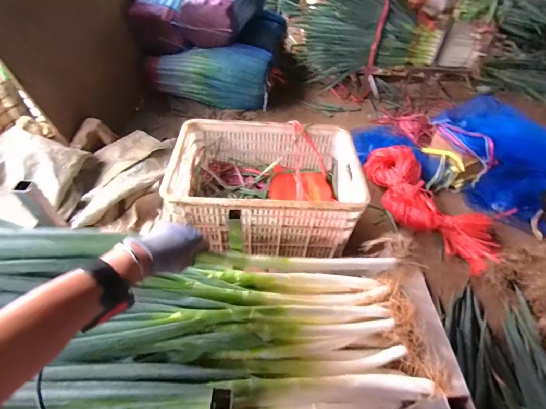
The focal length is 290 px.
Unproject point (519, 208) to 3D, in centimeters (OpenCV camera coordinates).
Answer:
(91.0, 1.4, 108.4)

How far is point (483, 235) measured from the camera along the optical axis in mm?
987

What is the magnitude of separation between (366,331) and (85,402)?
451 mm

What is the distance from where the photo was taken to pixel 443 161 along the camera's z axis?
1159 mm

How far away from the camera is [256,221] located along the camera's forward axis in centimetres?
77.6

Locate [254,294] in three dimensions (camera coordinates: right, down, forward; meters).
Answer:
(-0.035, 0.173, 0.563)

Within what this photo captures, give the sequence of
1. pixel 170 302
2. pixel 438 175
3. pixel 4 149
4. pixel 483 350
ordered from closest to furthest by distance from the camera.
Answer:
pixel 170 302 < pixel 483 350 < pixel 4 149 < pixel 438 175

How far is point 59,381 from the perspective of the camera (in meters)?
0.361

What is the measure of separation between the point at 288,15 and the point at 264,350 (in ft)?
8.096

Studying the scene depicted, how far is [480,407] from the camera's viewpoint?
26.45 inches

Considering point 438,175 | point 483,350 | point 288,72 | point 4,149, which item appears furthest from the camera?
point 288,72

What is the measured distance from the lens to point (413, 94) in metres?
1.637

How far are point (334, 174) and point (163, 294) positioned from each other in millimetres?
678

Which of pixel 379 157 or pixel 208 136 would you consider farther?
pixel 379 157

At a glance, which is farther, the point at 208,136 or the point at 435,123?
the point at 435,123

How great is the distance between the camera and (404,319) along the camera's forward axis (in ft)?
1.870

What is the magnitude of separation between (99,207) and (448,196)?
1.270 m

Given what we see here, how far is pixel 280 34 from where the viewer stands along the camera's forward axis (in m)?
1.578

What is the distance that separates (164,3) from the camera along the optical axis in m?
1.341

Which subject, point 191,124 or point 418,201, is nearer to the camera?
point 191,124

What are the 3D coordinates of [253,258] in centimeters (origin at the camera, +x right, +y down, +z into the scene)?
(-3.4, 9.5, 51.5)

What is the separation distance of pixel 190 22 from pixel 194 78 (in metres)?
0.225

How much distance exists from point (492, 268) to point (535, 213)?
1.225 feet
